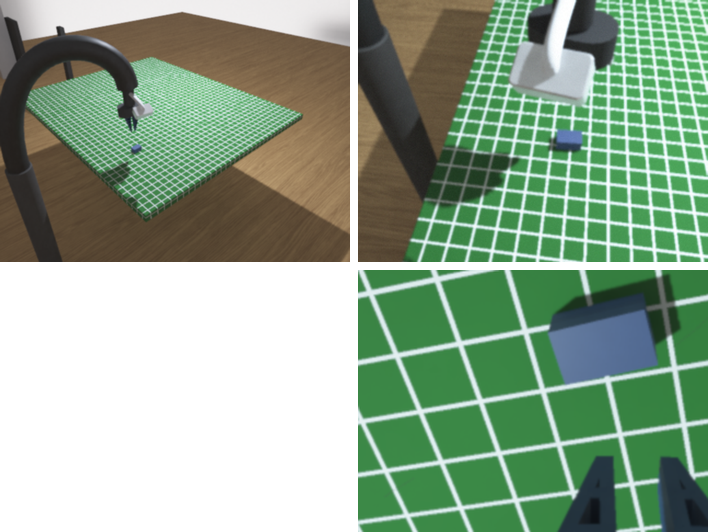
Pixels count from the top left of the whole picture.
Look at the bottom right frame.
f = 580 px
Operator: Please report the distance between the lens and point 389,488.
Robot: about 0.282 meters
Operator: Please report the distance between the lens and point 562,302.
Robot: about 0.222 meters
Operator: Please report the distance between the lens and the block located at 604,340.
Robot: about 0.210 meters
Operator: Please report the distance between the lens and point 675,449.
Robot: about 0.250 meters
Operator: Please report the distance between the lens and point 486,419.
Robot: about 0.254 meters
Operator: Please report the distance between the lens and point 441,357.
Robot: about 0.242 meters
